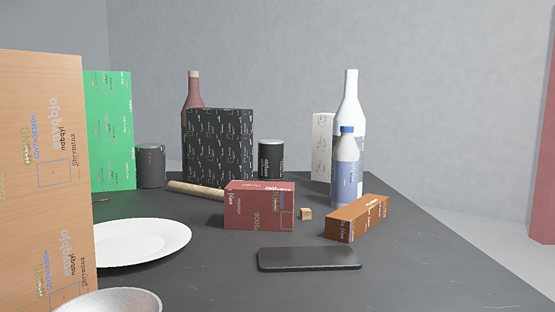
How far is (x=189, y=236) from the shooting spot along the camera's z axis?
24.78 inches

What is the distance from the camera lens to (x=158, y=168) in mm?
984

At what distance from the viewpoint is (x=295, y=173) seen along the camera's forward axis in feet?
3.93

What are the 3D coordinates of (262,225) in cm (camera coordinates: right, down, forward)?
(-2.8, 12.6, 70.3)

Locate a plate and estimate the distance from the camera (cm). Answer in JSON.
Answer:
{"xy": [137, 240], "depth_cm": 64.3}

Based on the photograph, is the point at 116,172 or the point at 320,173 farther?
the point at 320,173

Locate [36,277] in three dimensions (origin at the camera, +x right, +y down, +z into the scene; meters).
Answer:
(-0.255, 0.128, 0.411)

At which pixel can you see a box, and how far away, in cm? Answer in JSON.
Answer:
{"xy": [355, 218], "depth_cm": 66.2}

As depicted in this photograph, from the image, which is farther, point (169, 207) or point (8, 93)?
point (169, 207)

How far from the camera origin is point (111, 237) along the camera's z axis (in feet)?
2.15

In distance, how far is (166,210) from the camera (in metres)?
0.81

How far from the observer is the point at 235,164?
944mm

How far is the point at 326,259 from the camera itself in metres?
0.57

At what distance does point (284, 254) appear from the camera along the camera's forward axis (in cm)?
58.5

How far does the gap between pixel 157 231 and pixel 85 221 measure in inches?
9.08

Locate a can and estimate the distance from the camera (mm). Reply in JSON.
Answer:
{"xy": [270, 160], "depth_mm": 1072}

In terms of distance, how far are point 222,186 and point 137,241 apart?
34.7cm

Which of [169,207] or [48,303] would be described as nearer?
[48,303]

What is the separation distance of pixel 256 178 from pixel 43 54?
0.76 metres

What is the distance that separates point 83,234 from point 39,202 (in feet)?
0.22

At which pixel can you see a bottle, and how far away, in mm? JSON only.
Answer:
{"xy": [344, 169], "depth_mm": 817}
